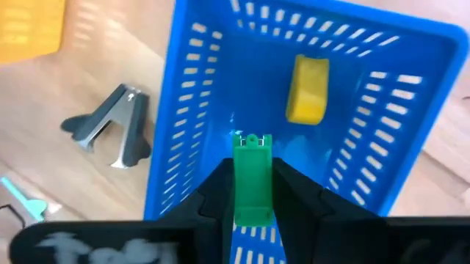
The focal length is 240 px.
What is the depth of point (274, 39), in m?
0.143
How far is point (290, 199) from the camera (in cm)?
7.7
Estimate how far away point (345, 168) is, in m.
0.148
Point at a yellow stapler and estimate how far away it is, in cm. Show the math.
Pixel: (307, 89)
Opposite edges: (303, 124), (314, 59)
Span in the image = √((314 − 303)² + (124 − 59)²) = 66 px
Physical span ≈ 3.6 cm
Depth = focal length × physical span ÷ span in the image = 240 × 3.6 ÷ 66 = 13.1 cm
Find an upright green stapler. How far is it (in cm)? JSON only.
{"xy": [252, 176], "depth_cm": 9.6}
